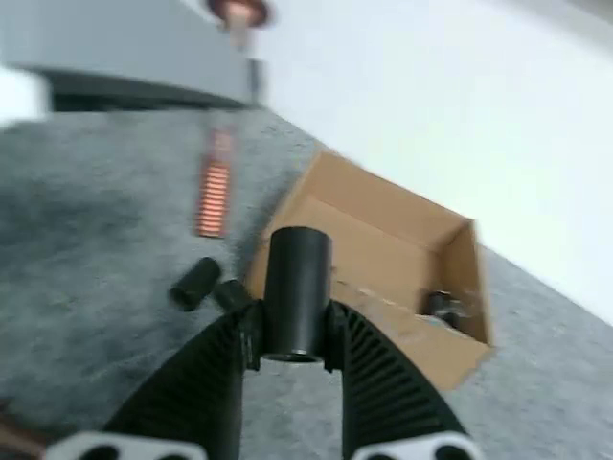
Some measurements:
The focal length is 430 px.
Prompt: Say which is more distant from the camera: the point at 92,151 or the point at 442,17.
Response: the point at 442,17

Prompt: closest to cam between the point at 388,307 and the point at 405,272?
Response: the point at 388,307

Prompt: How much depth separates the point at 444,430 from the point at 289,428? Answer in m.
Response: 0.14 m

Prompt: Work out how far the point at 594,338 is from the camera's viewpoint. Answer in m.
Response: 0.40 m

